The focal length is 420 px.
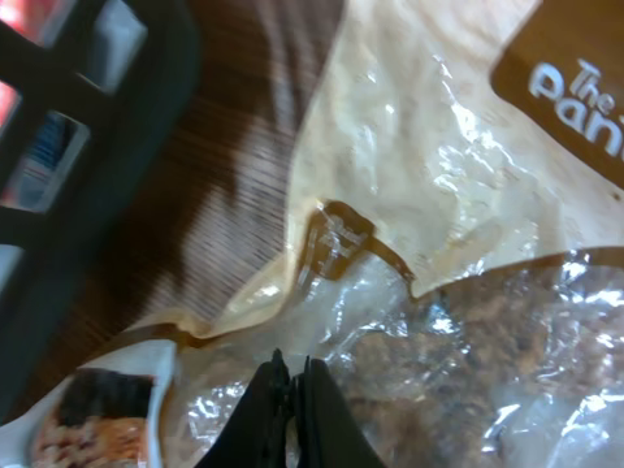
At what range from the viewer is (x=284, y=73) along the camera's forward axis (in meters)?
0.156

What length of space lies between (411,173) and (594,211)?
5.6cm

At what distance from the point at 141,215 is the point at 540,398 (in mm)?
148

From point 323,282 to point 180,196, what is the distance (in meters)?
0.064

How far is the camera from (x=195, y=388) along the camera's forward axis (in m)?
0.121

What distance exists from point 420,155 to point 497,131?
2.7 centimetres

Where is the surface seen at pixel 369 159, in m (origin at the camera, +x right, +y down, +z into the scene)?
(0.019, -0.025, 0.141)

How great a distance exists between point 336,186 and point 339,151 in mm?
12

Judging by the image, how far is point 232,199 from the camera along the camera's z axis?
0.153 meters

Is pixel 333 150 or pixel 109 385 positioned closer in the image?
pixel 109 385

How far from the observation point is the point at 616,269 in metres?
0.128

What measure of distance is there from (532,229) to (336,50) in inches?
3.56

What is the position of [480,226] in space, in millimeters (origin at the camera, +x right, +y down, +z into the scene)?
(53, -2, 136)

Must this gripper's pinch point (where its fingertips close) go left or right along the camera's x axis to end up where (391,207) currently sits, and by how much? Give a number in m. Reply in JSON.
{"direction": "right", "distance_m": 0.031}

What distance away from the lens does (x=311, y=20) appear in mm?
157

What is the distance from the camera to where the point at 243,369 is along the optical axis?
12.6 centimetres

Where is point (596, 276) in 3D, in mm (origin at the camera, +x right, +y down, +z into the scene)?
(85, 13, 130)

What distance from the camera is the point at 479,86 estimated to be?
0.143 metres

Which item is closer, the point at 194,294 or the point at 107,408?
the point at 107,408

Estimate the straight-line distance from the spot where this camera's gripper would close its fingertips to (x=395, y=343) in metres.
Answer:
0.050

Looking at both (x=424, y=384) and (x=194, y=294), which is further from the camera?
(x=194, y=294)

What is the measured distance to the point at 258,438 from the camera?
0.061 meters

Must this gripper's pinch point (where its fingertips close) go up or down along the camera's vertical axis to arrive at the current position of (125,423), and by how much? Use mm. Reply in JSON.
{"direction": "down", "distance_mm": 20}

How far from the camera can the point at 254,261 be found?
14.7 centimetres

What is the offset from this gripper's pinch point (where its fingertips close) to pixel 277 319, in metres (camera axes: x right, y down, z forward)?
(-0.006, -0.007, 0.040)
